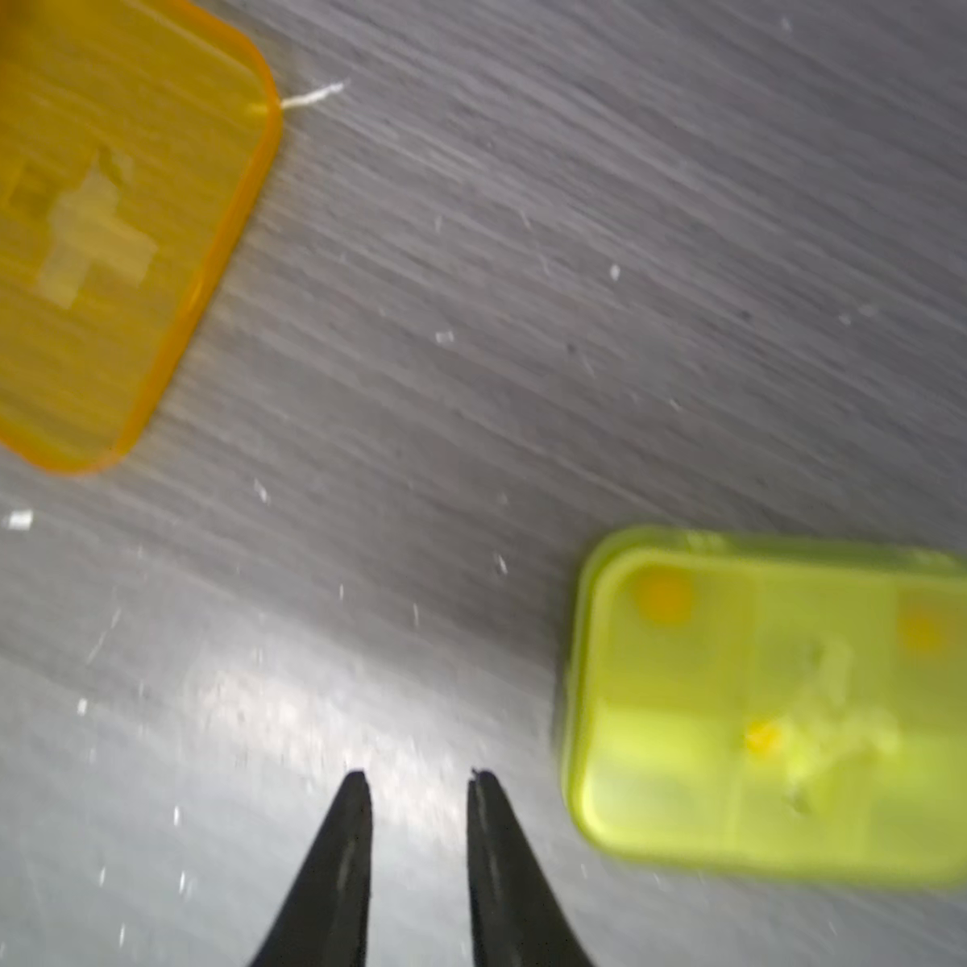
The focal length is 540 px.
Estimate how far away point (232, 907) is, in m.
0.141
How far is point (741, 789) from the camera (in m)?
0.133
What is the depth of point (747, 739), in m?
0.132
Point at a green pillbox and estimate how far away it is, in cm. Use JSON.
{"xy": [799, 711], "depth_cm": 13.1}
